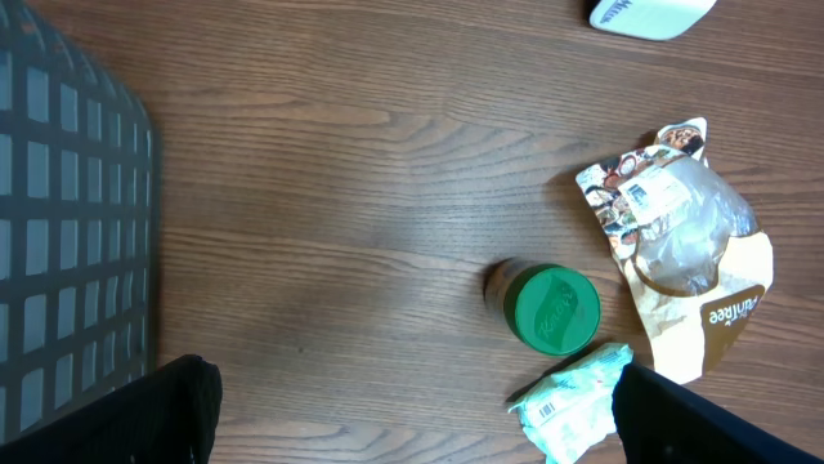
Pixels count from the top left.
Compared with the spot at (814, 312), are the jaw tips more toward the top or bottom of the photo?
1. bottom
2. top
1
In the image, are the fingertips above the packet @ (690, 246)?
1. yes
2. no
2
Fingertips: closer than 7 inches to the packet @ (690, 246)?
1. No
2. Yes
1
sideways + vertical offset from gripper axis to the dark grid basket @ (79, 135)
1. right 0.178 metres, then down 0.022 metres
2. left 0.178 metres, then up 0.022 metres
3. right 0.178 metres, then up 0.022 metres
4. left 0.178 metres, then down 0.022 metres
2
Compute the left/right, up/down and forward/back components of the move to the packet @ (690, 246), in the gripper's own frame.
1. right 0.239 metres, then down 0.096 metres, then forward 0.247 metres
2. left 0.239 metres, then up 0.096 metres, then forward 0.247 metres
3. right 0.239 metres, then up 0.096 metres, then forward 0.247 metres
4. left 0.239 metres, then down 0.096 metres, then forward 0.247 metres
1
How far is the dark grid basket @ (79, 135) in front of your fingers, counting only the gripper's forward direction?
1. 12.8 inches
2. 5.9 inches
2
